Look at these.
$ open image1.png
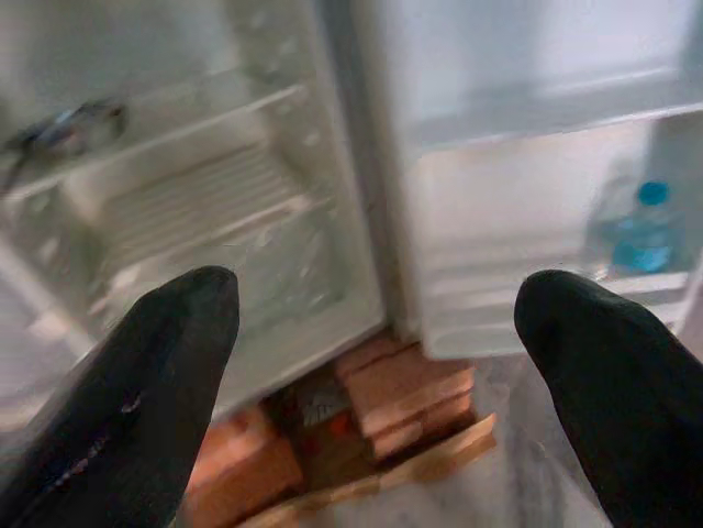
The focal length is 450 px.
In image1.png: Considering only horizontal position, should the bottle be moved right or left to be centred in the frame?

Left

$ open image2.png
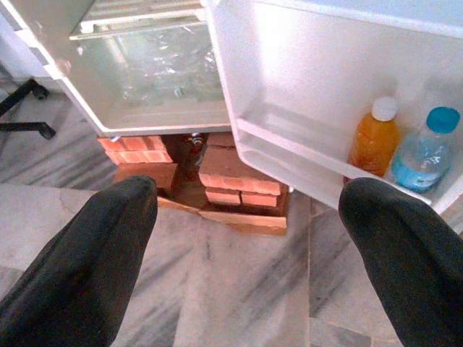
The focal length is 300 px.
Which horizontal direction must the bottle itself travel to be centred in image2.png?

Left

